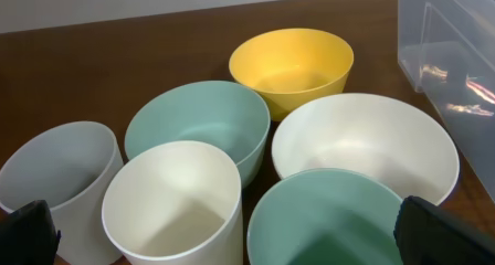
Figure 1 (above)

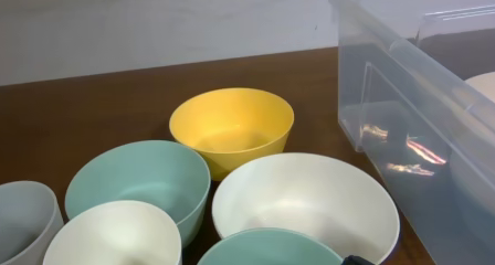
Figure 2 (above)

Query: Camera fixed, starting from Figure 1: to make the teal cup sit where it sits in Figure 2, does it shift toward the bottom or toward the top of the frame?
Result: Toward the bottom.
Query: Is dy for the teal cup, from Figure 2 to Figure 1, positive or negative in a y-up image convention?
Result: Positive.
